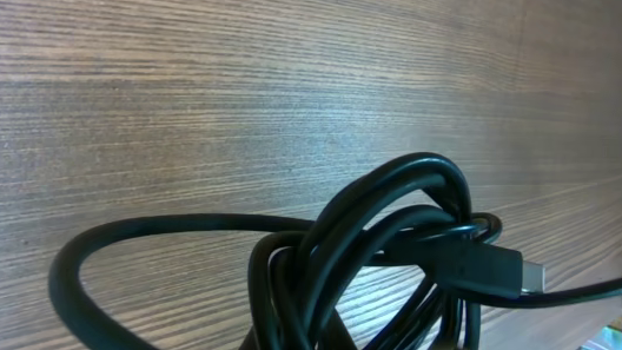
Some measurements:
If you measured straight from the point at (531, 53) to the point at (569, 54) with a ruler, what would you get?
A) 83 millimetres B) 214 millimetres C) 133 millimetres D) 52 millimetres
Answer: A
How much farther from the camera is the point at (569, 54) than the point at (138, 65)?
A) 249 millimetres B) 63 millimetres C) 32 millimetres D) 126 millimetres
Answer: A
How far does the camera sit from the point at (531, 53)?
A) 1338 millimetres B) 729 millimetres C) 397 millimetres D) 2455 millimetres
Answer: C
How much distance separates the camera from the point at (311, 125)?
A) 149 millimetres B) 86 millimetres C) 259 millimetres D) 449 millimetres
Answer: C
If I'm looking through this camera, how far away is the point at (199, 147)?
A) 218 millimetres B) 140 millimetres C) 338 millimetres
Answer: A
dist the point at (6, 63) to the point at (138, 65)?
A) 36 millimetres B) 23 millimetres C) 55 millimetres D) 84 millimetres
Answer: C
